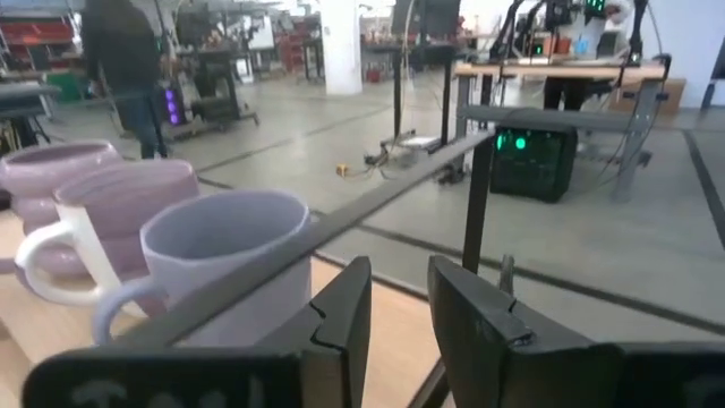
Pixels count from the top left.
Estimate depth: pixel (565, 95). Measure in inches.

111.0 inches

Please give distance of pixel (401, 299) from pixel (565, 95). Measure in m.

3.098 metres

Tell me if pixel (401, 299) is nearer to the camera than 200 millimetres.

Nope

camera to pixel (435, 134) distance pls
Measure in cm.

362.7 centimetres

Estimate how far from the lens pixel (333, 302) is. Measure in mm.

75 millimetres

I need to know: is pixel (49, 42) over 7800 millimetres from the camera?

Nope

